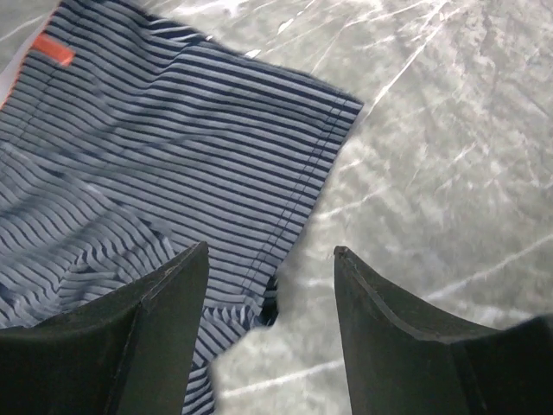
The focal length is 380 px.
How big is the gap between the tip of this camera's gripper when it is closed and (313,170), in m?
0.110

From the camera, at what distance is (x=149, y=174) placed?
0.849ft

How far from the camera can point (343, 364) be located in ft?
0.839

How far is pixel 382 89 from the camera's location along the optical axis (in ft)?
0.786

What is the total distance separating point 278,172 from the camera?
25.0 cm

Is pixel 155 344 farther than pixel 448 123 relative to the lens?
No

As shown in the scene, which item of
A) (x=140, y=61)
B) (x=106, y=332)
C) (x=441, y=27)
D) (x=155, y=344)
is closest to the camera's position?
(x=106, y=332)

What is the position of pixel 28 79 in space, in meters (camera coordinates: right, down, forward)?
(-0.174, -0.089, 0.262)

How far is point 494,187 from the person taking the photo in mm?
237

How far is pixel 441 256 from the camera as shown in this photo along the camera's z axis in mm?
244

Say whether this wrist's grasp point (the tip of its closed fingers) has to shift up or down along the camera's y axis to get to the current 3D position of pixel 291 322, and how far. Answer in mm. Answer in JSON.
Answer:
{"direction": "down", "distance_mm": 61}

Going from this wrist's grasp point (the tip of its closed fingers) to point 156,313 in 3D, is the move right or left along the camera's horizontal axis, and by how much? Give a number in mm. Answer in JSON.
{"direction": "left", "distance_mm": 25}

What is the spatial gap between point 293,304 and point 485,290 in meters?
0.127

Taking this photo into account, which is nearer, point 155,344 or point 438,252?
point 155,344

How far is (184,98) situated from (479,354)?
243mm

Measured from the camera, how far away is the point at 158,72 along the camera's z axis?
9.94 inches

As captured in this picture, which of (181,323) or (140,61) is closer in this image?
(181,323)

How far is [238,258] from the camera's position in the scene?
25.7cm

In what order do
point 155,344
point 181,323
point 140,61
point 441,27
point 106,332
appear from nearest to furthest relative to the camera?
point 106,332, point 155,344, point 181,323, point 441,27, point 140,61

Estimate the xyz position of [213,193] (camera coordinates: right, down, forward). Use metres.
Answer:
(-0.042, -0.010, 0.255)

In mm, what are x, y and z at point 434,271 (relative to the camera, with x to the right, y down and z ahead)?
(104, 42, 245)

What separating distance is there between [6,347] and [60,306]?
26.4 cm

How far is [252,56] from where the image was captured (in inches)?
9.68

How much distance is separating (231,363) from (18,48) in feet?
0.870

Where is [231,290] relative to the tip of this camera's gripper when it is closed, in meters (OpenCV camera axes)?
(-0.028, 0.039, 0.109)

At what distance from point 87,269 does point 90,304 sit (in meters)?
0.204

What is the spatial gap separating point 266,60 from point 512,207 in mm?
186
